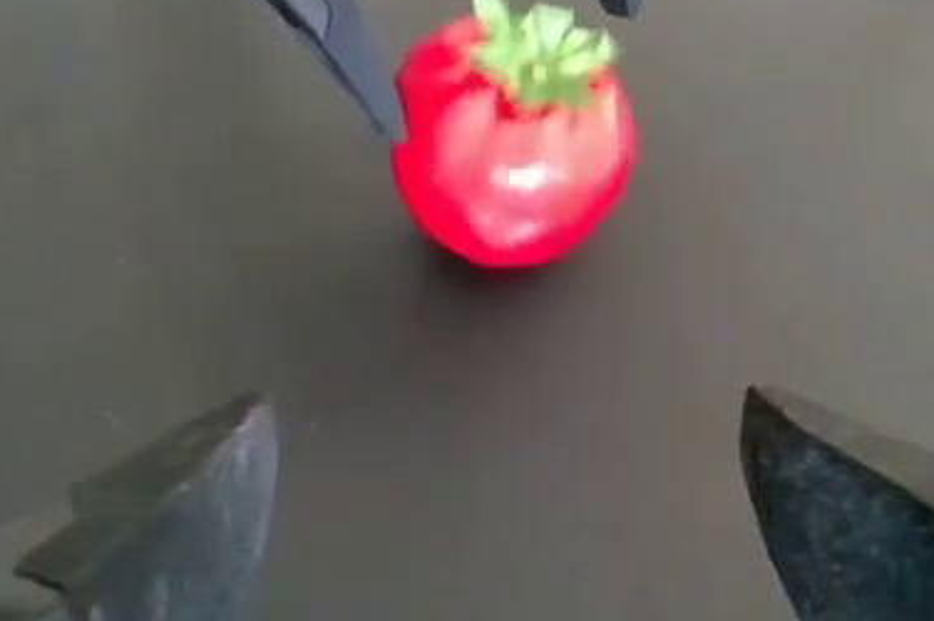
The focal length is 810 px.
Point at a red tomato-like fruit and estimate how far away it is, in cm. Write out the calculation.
Location: (515, 152)
Edges: (442, 245), (574, 25)
Apparent size = sqrt((574 - 442)**2 + (245 - 25)**2) = 257 px
True size ~ 6.9 cm
Distance from the camera = focal length * true size / apparent size = 810 * 6.9 / 257 = 21.7 cm
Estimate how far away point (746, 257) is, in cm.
24.5
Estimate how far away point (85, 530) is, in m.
0.067
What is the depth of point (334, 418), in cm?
22.9
